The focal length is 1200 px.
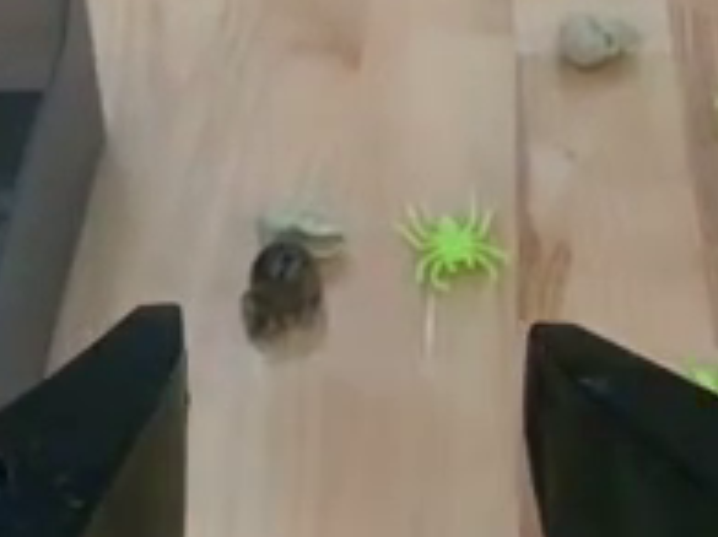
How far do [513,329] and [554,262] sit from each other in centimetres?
2.4

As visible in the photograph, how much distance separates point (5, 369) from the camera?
27.1 centimetres

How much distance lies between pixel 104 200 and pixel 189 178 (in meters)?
0.03

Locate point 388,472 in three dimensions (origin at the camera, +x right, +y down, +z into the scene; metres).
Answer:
(0.006, 0.048, 0.288)

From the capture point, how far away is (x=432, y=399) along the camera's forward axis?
0.30m

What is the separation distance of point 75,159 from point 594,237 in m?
0.14

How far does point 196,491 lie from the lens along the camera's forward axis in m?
0.29

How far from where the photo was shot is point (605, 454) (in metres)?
0.09

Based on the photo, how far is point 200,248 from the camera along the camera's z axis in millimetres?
333

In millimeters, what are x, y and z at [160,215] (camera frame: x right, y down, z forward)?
(-58, -16, 340)

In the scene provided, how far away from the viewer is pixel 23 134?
14.12 inches

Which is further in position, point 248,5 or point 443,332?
point 248,5

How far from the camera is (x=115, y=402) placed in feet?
0.27

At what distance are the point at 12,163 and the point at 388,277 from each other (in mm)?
120

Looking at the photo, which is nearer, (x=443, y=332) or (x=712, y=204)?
(x=443, y=332)

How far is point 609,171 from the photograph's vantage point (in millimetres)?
343

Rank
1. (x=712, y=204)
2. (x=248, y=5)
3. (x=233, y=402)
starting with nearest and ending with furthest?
1. (x=233, y=402)
2. (x=712, y=204)
3. (x=248, y=5)

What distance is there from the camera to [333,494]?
285mm

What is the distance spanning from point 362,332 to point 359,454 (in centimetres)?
3.5

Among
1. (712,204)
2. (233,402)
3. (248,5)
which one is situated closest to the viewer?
(233,402)

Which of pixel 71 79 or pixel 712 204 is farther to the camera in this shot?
pixel 712 204

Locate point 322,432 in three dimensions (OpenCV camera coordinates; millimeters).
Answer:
(-10, 39, 296)

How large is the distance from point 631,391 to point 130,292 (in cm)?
24.9
